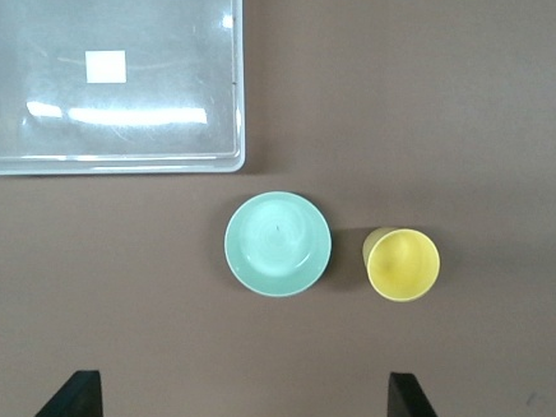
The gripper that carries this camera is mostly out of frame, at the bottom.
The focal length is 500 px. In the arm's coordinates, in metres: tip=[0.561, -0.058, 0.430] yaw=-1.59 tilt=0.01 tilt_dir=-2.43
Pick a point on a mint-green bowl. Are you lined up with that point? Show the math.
Mint-green bowl: at (278, 235)
Where the gripper would land: (265, 233)
Gap right in the picture ≈ 0.016 m
Gap up in the picture ≈ -0.003 m
Picture right, in the arm's axes = (cos(yaw), sin(yaw)) = (cos(-1.59), sin(-1.59)) = (-0.019, -1.000)
Picture up, in the arm's axes = (-sin(yaw), cos(yaw)) = (1.000, -0.019)
Move = gap right × picture right + gap up × picture up = 0.016 × (-0.019, -1.000) + (-0.003) × (1.000, -0.019) = (-0.003, -0.016) m
Target = tip + move = (0.561, -0.058) + (-0.003, -0.016) = (0.558, -0.074) m
Distance to move = √((-0.003)² + (-0.016)²) = 0.016 m
Lined up (within 0.02 m)? 0.016 < 0.02, so yes
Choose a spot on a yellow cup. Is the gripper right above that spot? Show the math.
Yellow cup: at (401, 255)
Where the gripper would land: (265, 233)
Gap right in the picture ≈ 0.154 m
Gap up in the picture ≈ -0.023 m
Picture right, in the arm's axes = (cos(yaw), sin(yaw)) = (cos(-1.59), sin(-1.59)) = (-0.019, -1.000)
Picture up, in the arm's axes = (-sin(yaw), cos(yaw)) = (1.000, -0.019)
Move = gap right × picture right + gap up × picture up = 0.154 × (-0.019, -1.000) + (-0.023) × (1.000, -0.019) = (-0.026, -0.154) m
Target = tip + move = (0.561, -0.058) + (-0.026, -0.154) = (0.535, -0.212) m
Distance to move = √((-0.026)² + (-0.154)²) = 0.156 m
Lined up (within 0.02 m)? 0.156 ≥ 0.02, so no
